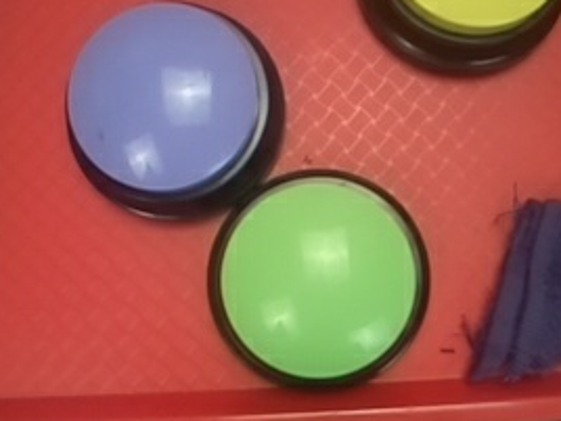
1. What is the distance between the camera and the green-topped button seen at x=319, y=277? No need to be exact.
24 centimeters or so.
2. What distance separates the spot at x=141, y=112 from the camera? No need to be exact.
About 26 centimeters from the camera.
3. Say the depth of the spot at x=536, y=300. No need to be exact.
It's about 27 centimeters away.
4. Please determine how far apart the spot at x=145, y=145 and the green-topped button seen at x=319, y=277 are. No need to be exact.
It's about 8 centimeters.
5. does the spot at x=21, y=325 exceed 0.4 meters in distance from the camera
No.
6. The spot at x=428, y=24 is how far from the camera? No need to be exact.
It's roughly 26 centimeters from the lens.
